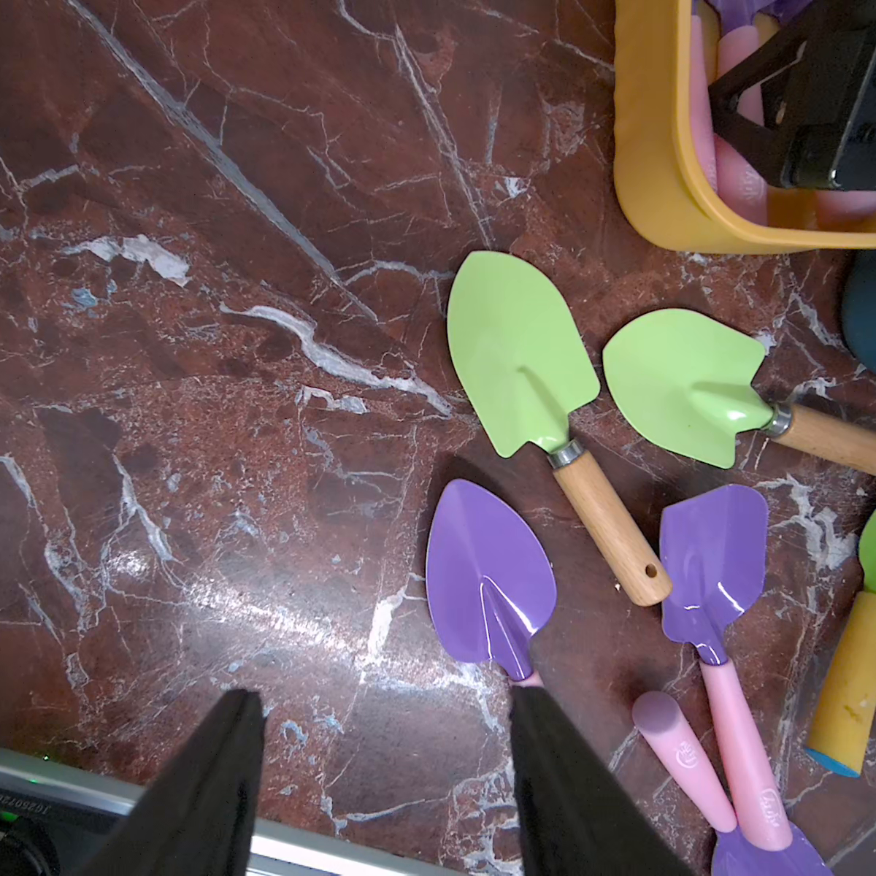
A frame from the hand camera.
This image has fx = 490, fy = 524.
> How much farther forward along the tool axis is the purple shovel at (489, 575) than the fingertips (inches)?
approx. 5.5in
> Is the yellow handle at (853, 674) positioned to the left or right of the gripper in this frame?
right
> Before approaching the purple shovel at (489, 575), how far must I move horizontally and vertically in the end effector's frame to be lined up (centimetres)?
right: 5.7cm, then down: 9.4cm
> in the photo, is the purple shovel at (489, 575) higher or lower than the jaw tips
higher
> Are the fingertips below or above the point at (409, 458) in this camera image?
below
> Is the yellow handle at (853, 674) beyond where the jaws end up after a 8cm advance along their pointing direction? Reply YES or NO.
YES
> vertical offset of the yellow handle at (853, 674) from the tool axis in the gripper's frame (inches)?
down: 6.4in
